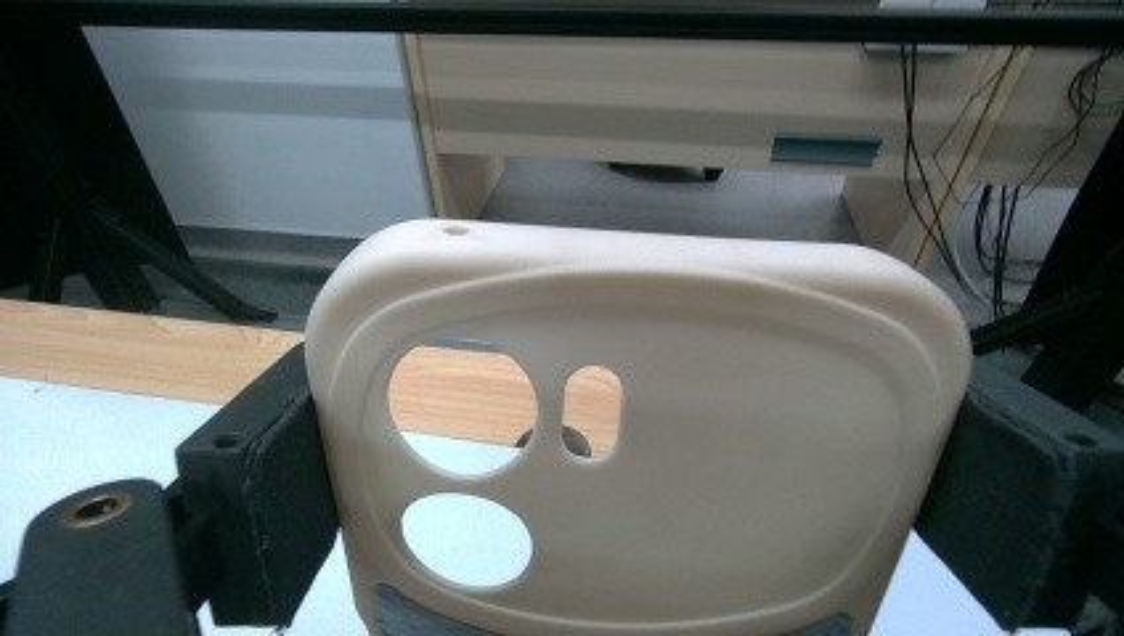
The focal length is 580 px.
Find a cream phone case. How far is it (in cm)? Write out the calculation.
Position in the image: (740, 438)
Edge pixels: (322, 427), (950, 427)
Apparent span = 950 - 322 = 628 px
True span ≈ 7.9 cm
Depth = focal length * true span / apparent span = 580 * 7.9 / 628 = 7.3 cm
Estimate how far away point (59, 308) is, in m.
0.498
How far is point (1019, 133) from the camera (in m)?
1.127
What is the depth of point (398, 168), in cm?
141.9
